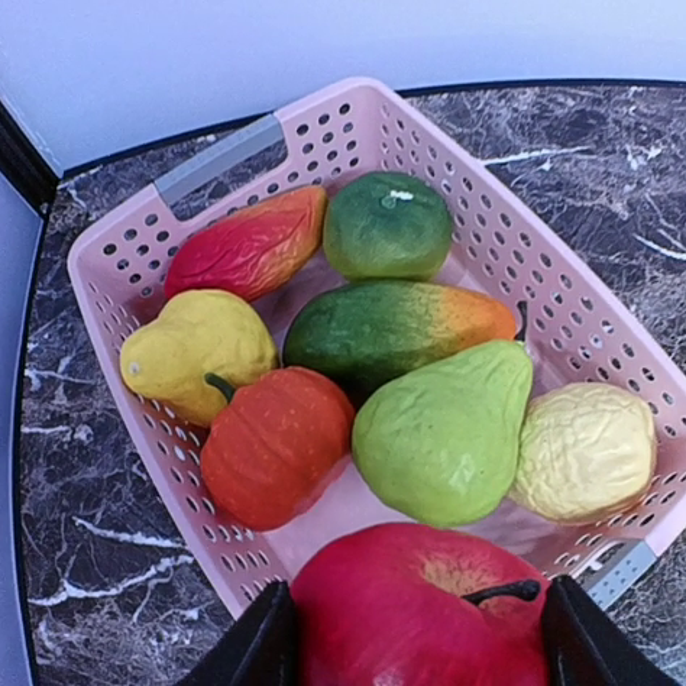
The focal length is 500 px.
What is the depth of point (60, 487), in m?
0.26
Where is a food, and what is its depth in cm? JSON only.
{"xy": [588, 455], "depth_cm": 19.9}
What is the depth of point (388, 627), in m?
0.07
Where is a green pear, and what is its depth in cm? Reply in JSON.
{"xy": [437, 433], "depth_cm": 18.9}
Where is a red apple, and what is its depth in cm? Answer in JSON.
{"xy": [385, 612], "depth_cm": 7.6}
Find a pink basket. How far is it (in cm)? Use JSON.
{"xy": [353, 128], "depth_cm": 29.1}
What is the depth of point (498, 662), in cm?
7.4
